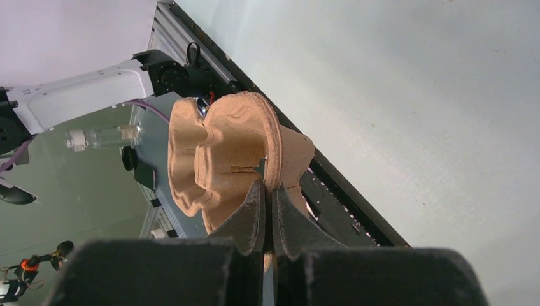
As far as I can tell, the pulp cup carrier located at (223, 146) is 16 centimeters from the camera.
As far as I can tell, the point at (284, 236) is 8 centimeters from the camera.
As far as I can tell, the point at (60, 224) is 147 centimeters from the camera.
As far as I can tell, the point at (329, 65) is 41 centimeters from the camera.
As far as I can tell, the point at (496, 99) is 28 centimeters from the camera.
As far as I can tell, the point at (69, 30) is 65 centimeters from the camera.
A string stretched from the pulp cup carrier located at (223, 146) to the point at (284, 236) would measure 10 centimeters.
